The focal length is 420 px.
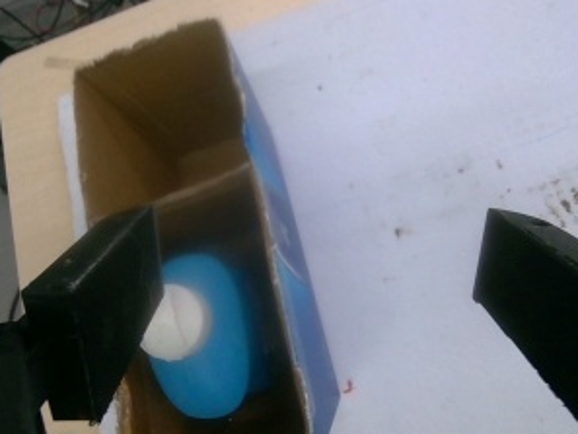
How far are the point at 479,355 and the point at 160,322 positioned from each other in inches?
10.72

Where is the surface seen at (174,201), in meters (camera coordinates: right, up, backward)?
(-0.063, 0.009, -0.232)

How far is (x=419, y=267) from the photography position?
0.360m

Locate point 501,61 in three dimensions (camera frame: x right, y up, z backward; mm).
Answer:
(190, 140, -383)

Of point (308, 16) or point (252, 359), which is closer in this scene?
point (252, 359)

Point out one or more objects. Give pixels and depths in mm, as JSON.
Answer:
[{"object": "white cap", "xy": [199, 337], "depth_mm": 184}]

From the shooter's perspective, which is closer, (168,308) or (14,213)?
(168,308)

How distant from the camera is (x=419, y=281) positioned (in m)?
0.358

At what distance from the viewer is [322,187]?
387 mm

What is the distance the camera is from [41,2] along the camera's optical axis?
1.332 meters

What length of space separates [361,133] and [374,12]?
12.5 cm

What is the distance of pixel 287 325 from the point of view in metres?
0.209

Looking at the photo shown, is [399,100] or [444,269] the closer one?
[444,269]

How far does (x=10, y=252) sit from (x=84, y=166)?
3.836ft

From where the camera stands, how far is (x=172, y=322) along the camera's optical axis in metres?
0.177

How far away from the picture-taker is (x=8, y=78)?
48.7cm

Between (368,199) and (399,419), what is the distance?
0.601ft

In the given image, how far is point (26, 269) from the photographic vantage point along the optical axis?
436 mm
